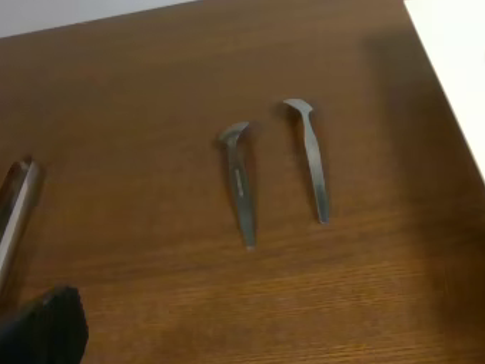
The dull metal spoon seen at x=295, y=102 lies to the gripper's left.
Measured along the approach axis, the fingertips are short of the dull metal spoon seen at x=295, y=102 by 294 mm.
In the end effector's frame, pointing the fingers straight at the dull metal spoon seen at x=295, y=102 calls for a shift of 11 mm to the left and 67 mm down.
